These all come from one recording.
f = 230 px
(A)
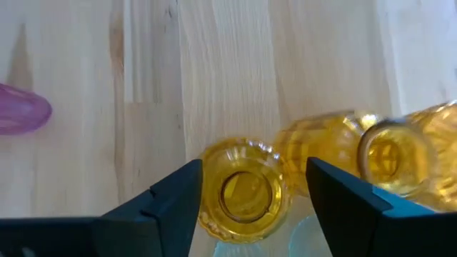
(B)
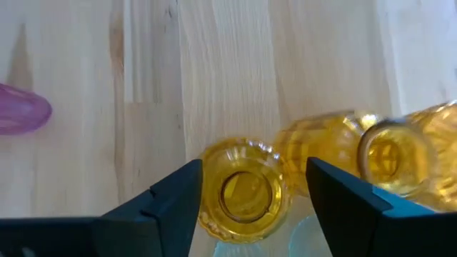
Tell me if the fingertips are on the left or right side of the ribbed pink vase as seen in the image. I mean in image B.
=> right
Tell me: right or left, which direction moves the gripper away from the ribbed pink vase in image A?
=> right
